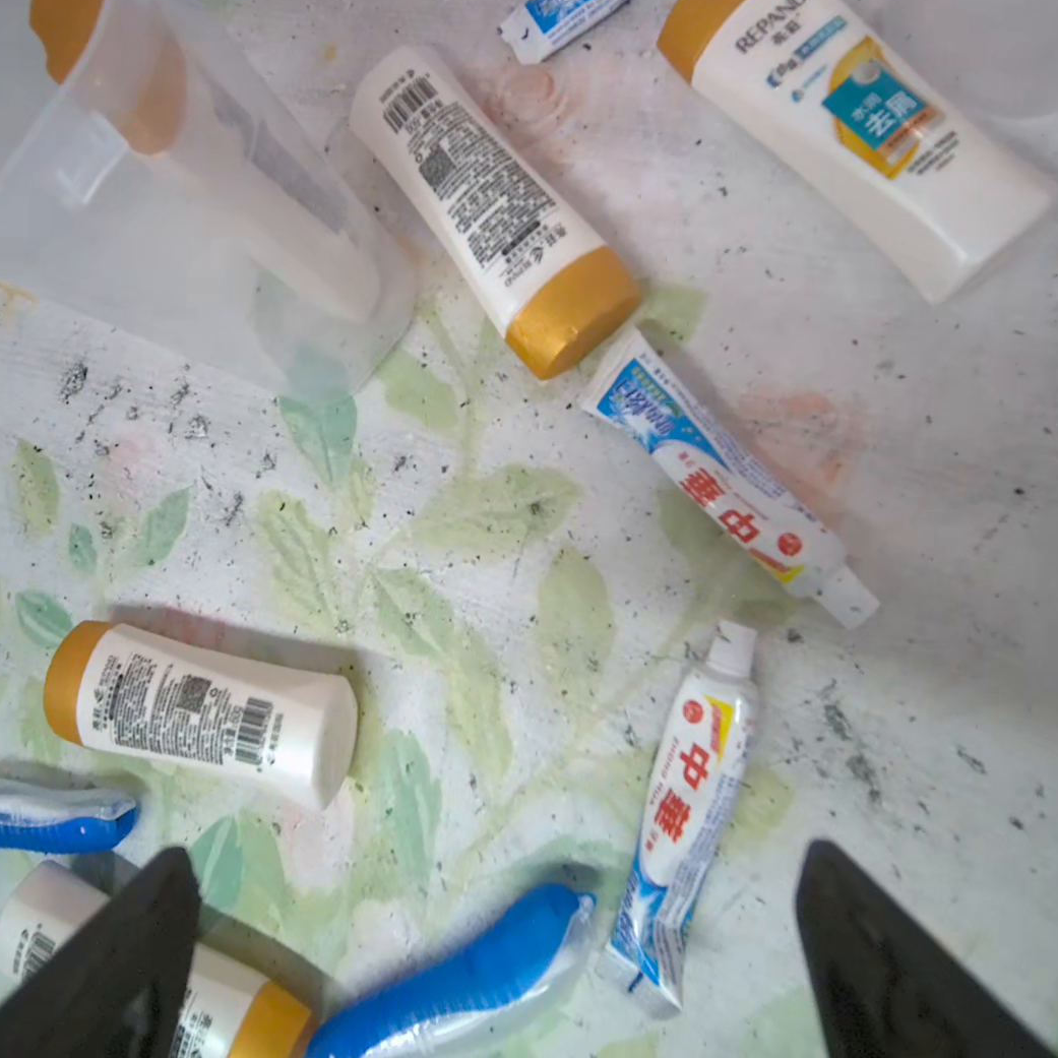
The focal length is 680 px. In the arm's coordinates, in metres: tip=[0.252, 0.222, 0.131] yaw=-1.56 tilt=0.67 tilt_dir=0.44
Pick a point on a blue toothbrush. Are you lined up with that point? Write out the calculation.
Blue toothbrush: at (463, 981)
Spot straight below the gripper: (621, 717)
Error right in the picture ≈ -0.046 m
Error up in the picture ≈ -0.072 m
Picture right, in the arm's axes = (cos(yaw), sin(yaw)) = (cos(-1.56), sin(-1.56)) = (0.011, -1.000)
Picture up, in the arm's axes = (-sin(yaw), cos(yaw)) = (1.000, 0.011)
Move = error right · picture right + error up · picture up = -0.046 · (0.011, -1.000) + (-0.072) · (1.000, 0.011) = (-0.073, 0.045) m
Target = tip + move = (0.252, 0.222) + (-0.073, 0.045) = (0.179, 0.267) m
Length of the move = √((-0.073)² + 0.045²) = 0.086 m
Lined up (within 0.02 m)? 0.086 ≥ 0.02, so no
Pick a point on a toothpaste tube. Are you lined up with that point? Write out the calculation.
Toothpaste tube: at (692, 798)
Spot straight below the gripper: (621, 717)
Error right in the picture ≈ 0.022 m
Error up in the picture ≈ -0.017 m
Picture right, in the arm's axes = (cos(yaw), sin(yaw)) = (cos(-1.56), sin(-1.56)) = (0.011, -1.000)
Picture up, in the arm's axes = (-sin(yaw), cos(yaw)) = (1.000, 0.011)
Move = error right · picture right + error up · picture up = 0.022 · (0.011, -1.000) + (-0.017) · (1.000, 0.011) = (-0.017, -0.022) m
Target = tip + move = (0.252, 0.222) + (-0.017, -0.022) = (0.235, 0.200) m
Length of the move = √((-0.017)² + (-0.022)²) = 0.028 m
Lined up (within 0.02 m)? 0.028 ≥ 0.02, so no
